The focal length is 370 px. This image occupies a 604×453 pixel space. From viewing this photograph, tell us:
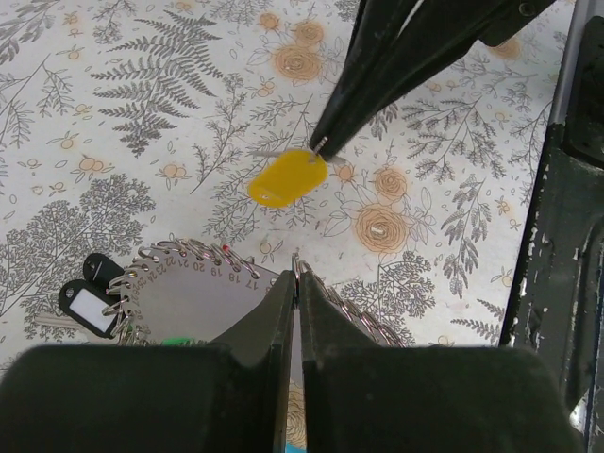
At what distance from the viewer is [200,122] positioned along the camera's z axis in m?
0.293

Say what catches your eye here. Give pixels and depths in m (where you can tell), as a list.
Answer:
- keyring (193,297)
- yellow key (289,177): 0.149 m

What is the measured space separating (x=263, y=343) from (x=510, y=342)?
9.53 inches

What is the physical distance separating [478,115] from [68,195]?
13.56 inches

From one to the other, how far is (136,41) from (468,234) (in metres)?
0.322

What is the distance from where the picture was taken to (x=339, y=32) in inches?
13.84

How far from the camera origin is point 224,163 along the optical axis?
282 mm

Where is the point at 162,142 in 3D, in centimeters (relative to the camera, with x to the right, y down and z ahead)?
(-10.9, -6.9, 28.2)

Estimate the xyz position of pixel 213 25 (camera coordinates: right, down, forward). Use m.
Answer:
(-0.083, -0.189, 0.334)

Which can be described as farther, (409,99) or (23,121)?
(409,99)

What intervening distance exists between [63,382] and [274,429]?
41 mm

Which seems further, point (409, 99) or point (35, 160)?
point (409, 99)

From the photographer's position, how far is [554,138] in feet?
1.096

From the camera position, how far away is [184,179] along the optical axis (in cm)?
27.2

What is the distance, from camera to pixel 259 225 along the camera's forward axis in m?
0.266

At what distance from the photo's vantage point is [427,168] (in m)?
0.304

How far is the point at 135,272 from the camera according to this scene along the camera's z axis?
0.193 meters
